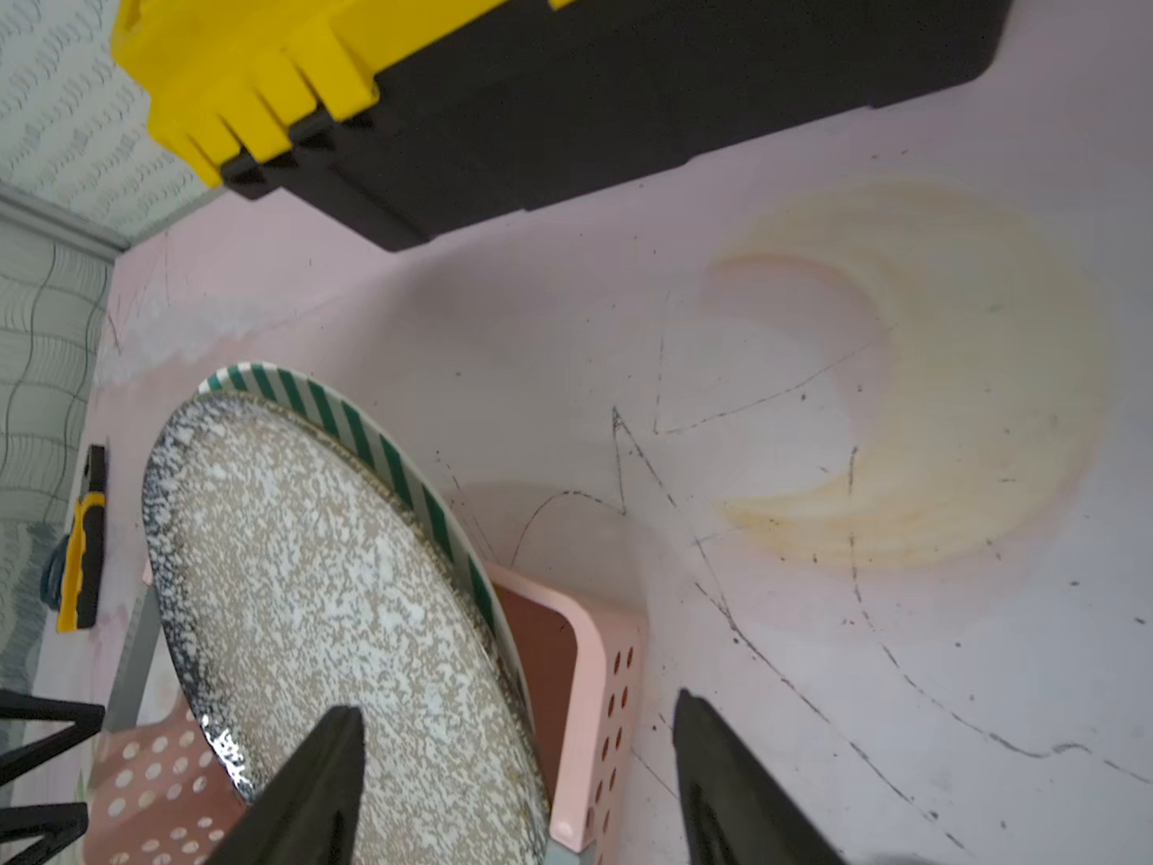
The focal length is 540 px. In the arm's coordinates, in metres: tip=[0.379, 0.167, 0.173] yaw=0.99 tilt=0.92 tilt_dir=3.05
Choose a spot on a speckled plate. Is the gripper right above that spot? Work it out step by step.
Speckled plate: at (314, 602)
Going straight down, the gripper lands at: (715, 667)
Offset right in the picture ≈ -0.156 m
Offset up in the picture ≈ 0.023 m
Picture right, in the arm's axes = (cos(yaw), sin(yaw)) = (cos(0.99), sin(0.99)) = (0.549, 0.836)
Picture up, in the arm's axes = (-sin(yaw), cos(yaw)) = (-0.836, 0.549)
Move = offset right * picture right + offset up * picture up = -0.156 * (0.549, 0.836) + 0.023 * (-0.836, 0.549) = (-0.105, -0.118) m
New position = tip + move = (0.379, 0.167) + (-0.105, -0.118) = (0.274, 0.049) m
Distance to move = sqrt((-0.105)^2 + (-0.118)^2) = 0.158 m
Lined up (within 0.02 m)? 0.158 >= 0.02, so no
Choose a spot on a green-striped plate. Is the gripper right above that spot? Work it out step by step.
Green-striped plate: at (383, 455)
Going straight down, the gripper lands at: (715, 667)
Offset right in the picture ≈ -0.084 m
Offset up in the picture ≈ 0.069 m
Picture right, in the arm's axes = (cos(yaw), sin(yaw)) = (cos(0.99), sin(0.99)) = (0.549, 0.836)
Picture up, in the arm's axes = (-sin(yaw), cos(yaw)) = (-0.836, 0.549)
Move = offset right * picture right + offset up * picture up = -0.084 * (0.549, 0.836) + 0.069 * (-0.836, 0.549) = (-0.104, -0.032) m
New position = tip + move = (0.379, 0.167) + (-0.104, -0.032) = (0.275, 0.135) m
Distance to move = sqrt((-0.104)^2 + (-0.032)^2) = 0.109 m
Lined up (within 0.02 m)? 0.109 >= 0.02, so no
